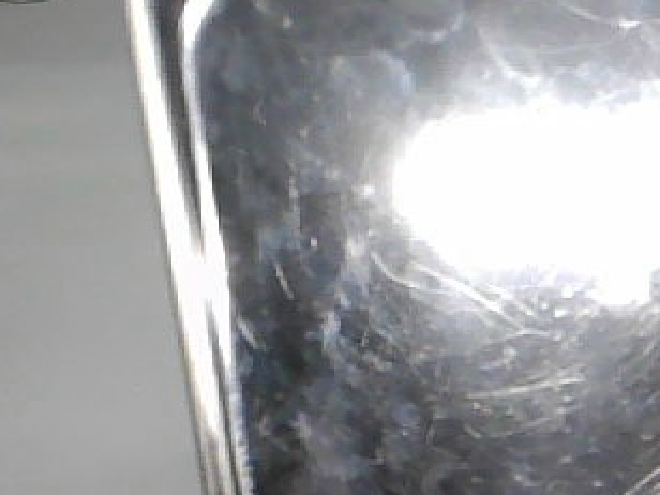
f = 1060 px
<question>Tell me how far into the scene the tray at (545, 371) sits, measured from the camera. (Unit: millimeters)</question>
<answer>177</answer>
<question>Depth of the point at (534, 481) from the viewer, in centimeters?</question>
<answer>17.6</answer>
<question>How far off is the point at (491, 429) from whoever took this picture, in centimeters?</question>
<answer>17.3</answer>
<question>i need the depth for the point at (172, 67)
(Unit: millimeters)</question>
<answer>164</answer>
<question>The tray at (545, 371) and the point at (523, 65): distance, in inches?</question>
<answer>2.0</answer>
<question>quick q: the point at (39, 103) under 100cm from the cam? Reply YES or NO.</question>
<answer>NO</answer>
